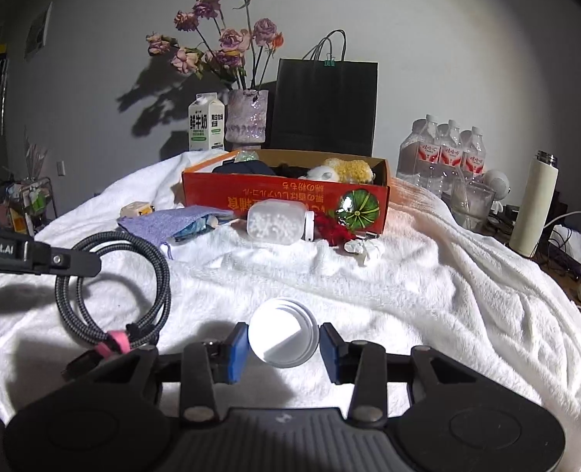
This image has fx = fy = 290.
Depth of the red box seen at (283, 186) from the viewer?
About 40.2cm.
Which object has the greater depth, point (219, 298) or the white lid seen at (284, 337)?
Point (219, 298).
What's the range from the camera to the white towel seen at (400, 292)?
About 24.1cm.
